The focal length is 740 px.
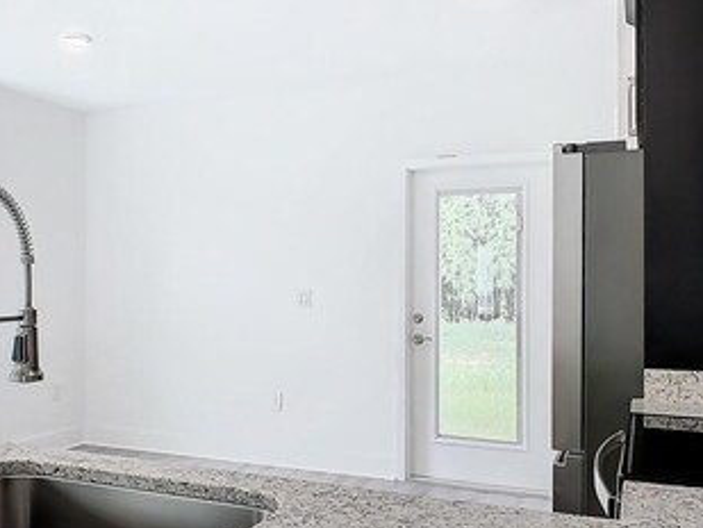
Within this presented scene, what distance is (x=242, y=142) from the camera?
5.07 m

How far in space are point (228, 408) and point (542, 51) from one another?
2993 mm

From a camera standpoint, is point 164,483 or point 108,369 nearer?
point 164,483

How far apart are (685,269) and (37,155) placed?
432cm

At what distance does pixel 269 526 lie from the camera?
1034 mm

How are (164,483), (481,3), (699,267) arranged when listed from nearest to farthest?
1. (164,483)
2. (699,267)
3. (481,3)

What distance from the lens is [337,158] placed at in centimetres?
478

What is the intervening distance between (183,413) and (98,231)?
1522 mm

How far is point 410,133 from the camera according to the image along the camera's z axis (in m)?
4.60

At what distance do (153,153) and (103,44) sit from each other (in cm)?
142

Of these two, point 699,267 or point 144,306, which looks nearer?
point 699,267

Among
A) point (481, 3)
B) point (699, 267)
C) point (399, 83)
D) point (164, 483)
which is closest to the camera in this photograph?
point (164, 483)

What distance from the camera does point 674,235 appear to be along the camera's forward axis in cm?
231

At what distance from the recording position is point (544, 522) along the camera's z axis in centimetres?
108

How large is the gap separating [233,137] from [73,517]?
3.95m

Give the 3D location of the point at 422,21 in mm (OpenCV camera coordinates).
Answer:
(338, -1194, 3741)

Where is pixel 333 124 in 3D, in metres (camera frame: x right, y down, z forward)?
(-0.13, -0.90, 4.81)

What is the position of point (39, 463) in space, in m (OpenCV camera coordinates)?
(-0.61, 0.39, 1.41)

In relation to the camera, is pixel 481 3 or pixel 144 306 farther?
pixel 144 306

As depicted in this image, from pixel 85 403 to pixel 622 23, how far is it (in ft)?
14.3

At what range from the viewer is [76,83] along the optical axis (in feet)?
15.5

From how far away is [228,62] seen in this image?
4.37m

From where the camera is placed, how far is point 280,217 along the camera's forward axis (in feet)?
16.2
